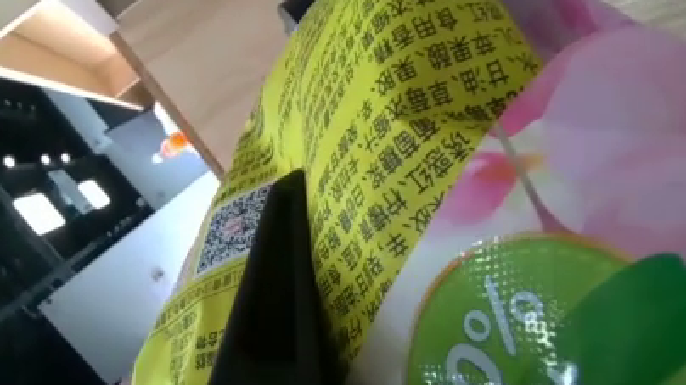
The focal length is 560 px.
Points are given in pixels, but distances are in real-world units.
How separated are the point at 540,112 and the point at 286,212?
0.159 ft

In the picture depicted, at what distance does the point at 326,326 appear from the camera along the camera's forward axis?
86 mm

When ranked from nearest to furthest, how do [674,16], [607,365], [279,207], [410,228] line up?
[607,365] → [410,228] → [279,207] → [674,16]

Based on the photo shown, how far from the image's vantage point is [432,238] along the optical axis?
72mm

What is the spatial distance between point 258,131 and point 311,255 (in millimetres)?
51

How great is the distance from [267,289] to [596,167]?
0.051 meters

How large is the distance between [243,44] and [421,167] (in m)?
0.739

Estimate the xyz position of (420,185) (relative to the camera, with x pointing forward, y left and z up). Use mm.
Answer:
(79, -10, 1)

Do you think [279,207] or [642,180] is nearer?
[642,180]

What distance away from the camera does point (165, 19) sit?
744 mm

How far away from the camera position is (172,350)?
11.4cm

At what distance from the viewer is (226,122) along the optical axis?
2.586ft

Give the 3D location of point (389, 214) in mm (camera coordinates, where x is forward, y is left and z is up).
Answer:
(81, -6, -3)

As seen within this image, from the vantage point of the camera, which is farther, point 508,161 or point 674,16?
point 674,16

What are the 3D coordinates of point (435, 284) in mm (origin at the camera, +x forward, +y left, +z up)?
(70, -11, -12)

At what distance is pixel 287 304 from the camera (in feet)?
0.287

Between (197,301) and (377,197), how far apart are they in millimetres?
53

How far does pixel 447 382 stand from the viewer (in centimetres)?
6.7

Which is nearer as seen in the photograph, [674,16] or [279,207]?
[279,207]

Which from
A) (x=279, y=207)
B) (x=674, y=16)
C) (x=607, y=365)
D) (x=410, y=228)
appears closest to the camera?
(x=607, y=365)

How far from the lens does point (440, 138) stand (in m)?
0.080

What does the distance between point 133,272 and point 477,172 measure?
4.779 m

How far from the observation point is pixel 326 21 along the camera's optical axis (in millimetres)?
111
